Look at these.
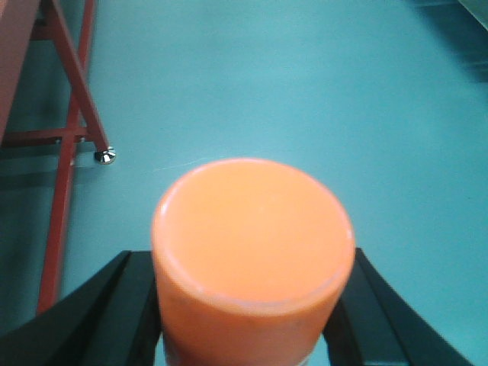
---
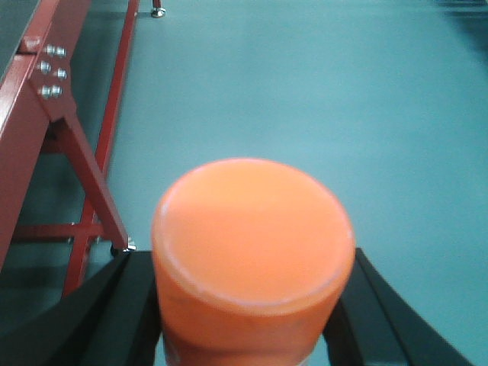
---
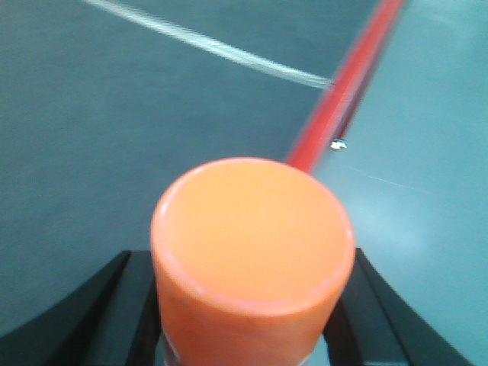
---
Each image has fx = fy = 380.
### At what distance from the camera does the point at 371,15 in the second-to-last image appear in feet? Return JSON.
{"estimate_ft": 6.7}

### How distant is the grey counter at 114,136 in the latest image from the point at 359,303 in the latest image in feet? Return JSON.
{"estimate_ft": 1.6}

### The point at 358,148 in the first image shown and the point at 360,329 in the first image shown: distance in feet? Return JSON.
{"estimate_ft": 4.7}

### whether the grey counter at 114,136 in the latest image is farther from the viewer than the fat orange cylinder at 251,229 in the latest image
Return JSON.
{"estimate": true}

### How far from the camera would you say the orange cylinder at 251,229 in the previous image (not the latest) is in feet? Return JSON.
{"estimate_ft": 0.3}

